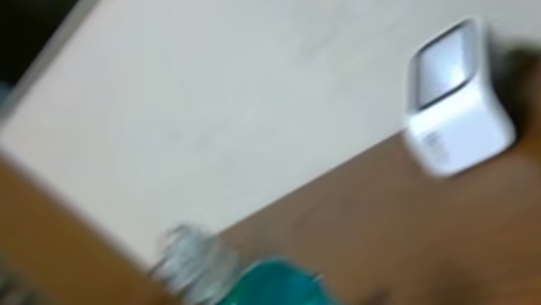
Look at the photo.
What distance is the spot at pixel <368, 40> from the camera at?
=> Depth: 64.8 cm.
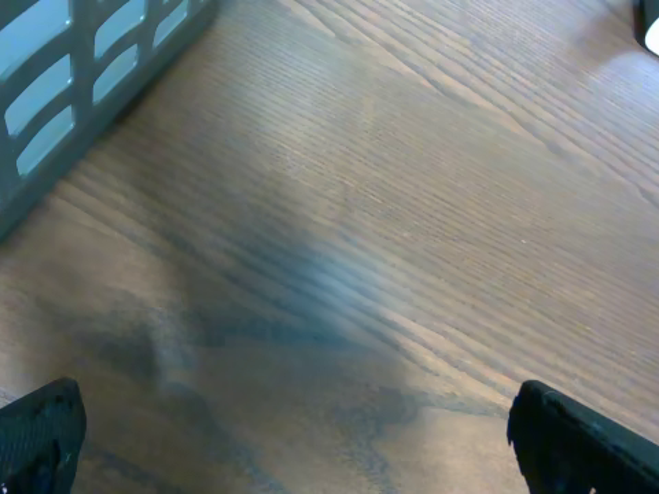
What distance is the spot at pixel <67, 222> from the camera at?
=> Depth: 17.2 cm.
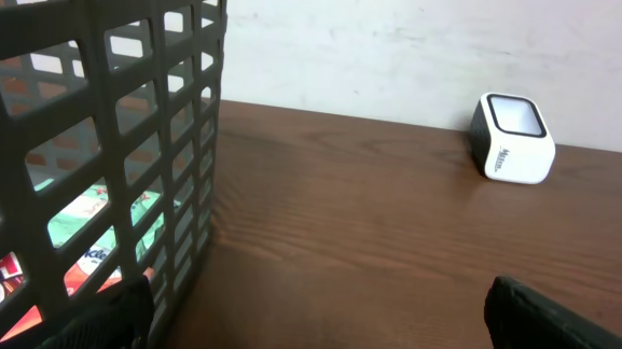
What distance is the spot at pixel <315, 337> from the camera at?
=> Depth: 26.0 cm.
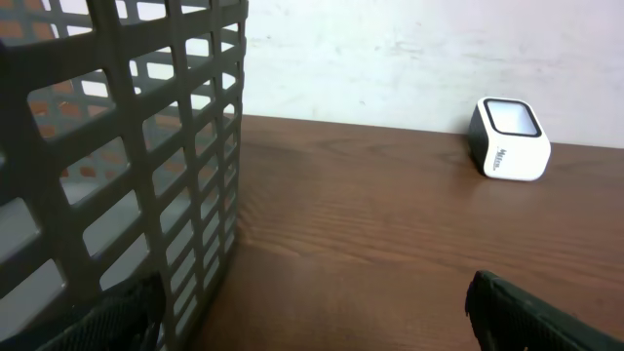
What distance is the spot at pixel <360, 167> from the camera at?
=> Depth: 47.1 cm.
